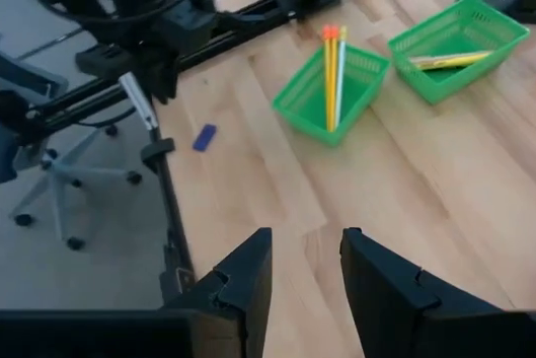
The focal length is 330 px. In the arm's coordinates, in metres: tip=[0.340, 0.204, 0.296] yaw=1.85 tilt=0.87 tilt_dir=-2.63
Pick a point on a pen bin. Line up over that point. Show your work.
Pen bin: at (300, 101)
Where the gripper would land: (359, 324)
Offset right in the image ≈ -0.057 m
Offset up in the image ≈ 0.325 m
Image right, in the arm's axes = (cos(yaw), sin(yaw)) = (cos(1.85), sin(1.85)) = (-0.276, 0.961)
Image up, in the arm's axes = (-sin(yaw), cos(yaw)) = (-0.961, -0.276)
Move = offset right × image right + offset up × image up = -0.057 × (-0.276, 0.961) + 0.325 × (-0.961, -0.276) = (-0.297, -0.144) m
New position = tip + move = (0.340, 0.204) + (-0.297, -0.144) = (0.043, 0.060) m
Length of the move = √((-0.297)² + (-0.144)²) = 0.330 m
Lined up before moving (within 0.02 m)? 0.330 ≥ 0.02, so no
